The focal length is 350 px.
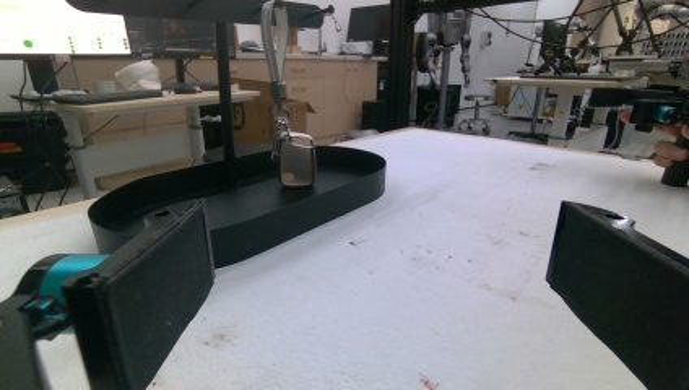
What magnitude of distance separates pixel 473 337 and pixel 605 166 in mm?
452

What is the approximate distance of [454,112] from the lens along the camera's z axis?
400.2 cm

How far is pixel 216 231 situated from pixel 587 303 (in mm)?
213

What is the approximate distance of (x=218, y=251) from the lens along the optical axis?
9.64 inches

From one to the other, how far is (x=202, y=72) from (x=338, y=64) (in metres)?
1.41

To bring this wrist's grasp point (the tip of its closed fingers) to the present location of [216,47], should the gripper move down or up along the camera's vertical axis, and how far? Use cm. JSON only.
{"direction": "up", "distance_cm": 15.0}

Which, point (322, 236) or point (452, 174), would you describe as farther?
point (452, 174)

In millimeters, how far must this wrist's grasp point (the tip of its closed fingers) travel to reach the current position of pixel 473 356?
110

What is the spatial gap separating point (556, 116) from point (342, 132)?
1.94 metres

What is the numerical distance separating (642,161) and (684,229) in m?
0.27

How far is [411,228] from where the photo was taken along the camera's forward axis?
31.1cm

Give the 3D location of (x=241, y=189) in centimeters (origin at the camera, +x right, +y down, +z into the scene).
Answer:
(-11.6, -0.6, 39.5)

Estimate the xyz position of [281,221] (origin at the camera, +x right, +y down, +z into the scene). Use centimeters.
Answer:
(-4.9, 2.1, 27.6)

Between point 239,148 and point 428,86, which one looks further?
point 428,86

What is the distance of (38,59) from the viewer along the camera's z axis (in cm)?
130.5

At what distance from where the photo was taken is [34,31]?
1270mm

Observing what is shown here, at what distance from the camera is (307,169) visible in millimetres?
390

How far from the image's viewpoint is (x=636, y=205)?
36.4 centimetres

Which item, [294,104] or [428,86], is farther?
[428,86]

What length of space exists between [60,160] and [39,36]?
0.99 metres

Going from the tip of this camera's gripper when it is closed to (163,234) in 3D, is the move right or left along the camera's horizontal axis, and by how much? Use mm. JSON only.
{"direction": "left", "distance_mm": 45}

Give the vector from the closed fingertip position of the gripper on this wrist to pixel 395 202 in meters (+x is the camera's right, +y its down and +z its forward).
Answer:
(0.044, 0.000, 0.256)

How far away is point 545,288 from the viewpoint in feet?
0.75

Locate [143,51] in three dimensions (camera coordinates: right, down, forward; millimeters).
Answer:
(-941, -674, 1640)

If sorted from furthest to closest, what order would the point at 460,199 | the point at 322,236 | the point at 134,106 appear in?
the point at 134,106
the point at 460,199
the point at 322,236

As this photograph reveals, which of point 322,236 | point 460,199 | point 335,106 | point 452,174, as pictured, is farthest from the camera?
point 335,106

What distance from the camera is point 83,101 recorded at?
1199mm
